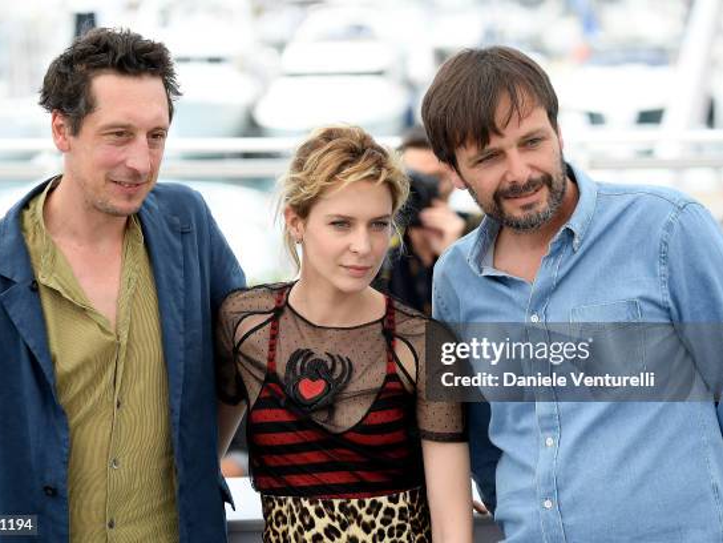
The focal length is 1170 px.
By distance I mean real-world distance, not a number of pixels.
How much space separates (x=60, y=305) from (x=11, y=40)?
15.3 meters

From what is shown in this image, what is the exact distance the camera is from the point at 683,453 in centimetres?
209

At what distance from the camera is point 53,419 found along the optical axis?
7.52ft

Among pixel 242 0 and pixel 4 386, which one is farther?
pixel 242 0

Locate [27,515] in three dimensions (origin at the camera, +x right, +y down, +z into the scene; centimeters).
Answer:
(-65, 48, 229)

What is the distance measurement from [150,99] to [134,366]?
55cm

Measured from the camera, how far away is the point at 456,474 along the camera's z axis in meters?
2.31

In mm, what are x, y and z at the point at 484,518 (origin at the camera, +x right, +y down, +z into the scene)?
(267, 535, 2545)

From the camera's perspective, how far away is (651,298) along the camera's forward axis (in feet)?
7.04

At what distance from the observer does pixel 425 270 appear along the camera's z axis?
427 cm

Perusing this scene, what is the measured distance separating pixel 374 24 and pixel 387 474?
1645 centimetres

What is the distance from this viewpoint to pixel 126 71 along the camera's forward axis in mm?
2406

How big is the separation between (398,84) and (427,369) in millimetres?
16101

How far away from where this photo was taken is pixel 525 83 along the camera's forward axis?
228 cm

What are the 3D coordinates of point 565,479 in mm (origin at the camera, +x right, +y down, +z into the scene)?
(369, 376, 2122)

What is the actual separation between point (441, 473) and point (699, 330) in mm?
565

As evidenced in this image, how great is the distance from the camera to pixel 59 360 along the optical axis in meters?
2.33

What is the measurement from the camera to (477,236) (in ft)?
7.84

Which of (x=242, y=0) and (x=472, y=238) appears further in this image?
(x=242, y=0)

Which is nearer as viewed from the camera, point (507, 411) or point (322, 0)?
point (507, 411)

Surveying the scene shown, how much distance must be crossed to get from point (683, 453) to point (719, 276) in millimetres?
324
